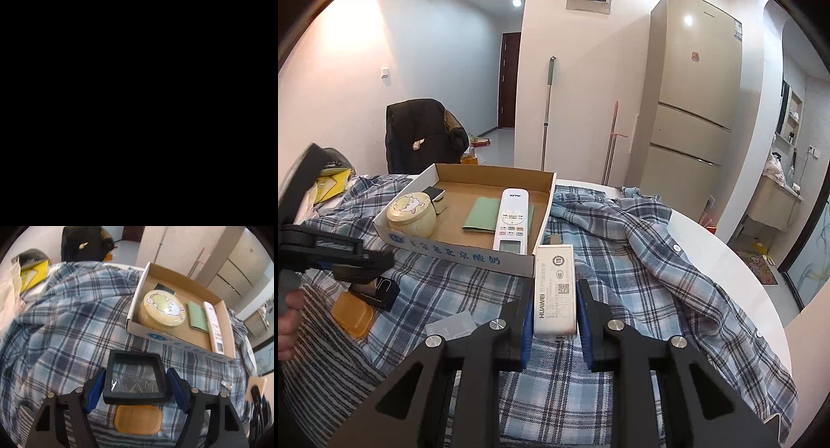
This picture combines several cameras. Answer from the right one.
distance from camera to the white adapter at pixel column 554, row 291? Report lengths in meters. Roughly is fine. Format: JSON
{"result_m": 0.10}

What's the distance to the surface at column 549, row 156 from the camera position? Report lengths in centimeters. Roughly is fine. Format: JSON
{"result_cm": 165}

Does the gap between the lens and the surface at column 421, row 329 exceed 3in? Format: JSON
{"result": true}

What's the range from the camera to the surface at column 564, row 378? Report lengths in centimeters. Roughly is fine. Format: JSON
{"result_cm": 15}

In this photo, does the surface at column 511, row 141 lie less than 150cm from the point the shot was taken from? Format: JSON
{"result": false}

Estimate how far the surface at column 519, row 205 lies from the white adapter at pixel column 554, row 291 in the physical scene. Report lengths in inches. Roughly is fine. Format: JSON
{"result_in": 8}

